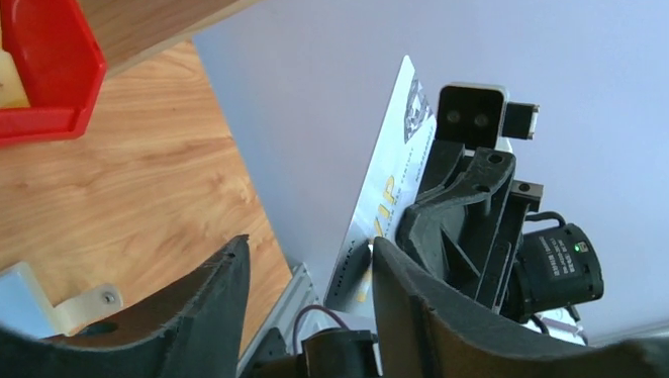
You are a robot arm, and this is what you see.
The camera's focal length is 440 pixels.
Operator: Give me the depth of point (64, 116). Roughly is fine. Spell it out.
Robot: three hundred twenty-five millimetres
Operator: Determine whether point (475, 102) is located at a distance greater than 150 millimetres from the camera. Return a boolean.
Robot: true
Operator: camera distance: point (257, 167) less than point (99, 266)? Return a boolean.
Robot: false
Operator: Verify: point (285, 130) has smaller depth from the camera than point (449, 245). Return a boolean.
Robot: false
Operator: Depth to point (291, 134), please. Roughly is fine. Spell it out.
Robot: seven hundred fifty-two millimetres
